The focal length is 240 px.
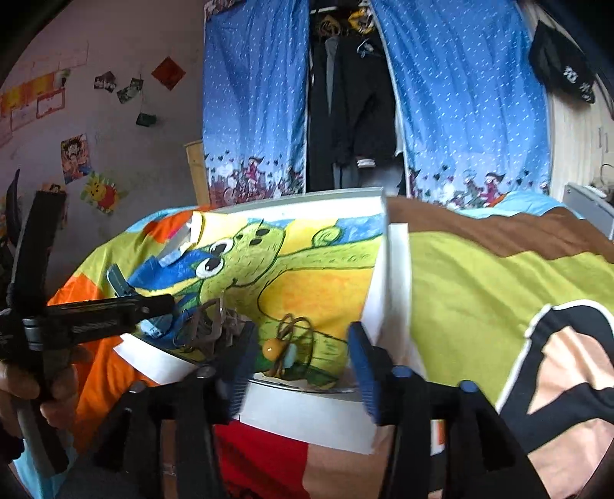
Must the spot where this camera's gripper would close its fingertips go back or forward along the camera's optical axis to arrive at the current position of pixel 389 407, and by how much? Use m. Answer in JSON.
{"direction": "back", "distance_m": 0.063}

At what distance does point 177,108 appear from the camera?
1.707m

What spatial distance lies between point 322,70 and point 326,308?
38.19 inches

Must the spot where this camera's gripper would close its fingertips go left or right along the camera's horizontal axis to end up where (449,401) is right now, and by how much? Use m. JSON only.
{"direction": "right", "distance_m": 0.052}

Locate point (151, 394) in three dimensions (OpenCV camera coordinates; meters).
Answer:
(-0.055, 0.046, 0.063)

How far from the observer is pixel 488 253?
209mm

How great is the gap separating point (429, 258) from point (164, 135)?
2.418 meters

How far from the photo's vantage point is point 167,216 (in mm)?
652

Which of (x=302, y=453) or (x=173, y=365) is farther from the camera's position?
(x=173, y=365)

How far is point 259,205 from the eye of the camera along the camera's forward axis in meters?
0.360

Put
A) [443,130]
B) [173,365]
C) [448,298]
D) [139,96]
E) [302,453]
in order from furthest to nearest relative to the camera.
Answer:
[139,96]
[443,130]
[173,365]
[448,298]
[302,453]

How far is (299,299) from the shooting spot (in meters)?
0.231

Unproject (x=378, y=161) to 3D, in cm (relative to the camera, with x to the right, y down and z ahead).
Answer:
(33.3, -47.2, 93.5)

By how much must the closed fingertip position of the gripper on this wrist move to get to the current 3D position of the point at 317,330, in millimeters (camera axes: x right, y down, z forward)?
(11, 18, 69)

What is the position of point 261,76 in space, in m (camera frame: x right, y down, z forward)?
(-0.180, -0.835, 0.772)

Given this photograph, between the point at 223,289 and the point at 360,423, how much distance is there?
0.700 feet

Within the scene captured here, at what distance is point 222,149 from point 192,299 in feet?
3.455

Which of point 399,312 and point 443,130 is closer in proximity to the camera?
point 399,312

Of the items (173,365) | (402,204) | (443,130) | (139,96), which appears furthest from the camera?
(139,96)

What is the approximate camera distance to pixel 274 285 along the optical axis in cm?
25.7

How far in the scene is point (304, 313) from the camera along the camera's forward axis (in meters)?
0.216

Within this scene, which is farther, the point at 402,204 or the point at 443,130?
the point at 443,130

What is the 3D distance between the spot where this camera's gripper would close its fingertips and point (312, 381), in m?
0.059

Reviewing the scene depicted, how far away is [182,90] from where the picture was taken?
5.469ft

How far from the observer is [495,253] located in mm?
216

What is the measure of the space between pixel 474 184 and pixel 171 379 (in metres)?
1.007

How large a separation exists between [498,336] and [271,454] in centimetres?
22.4
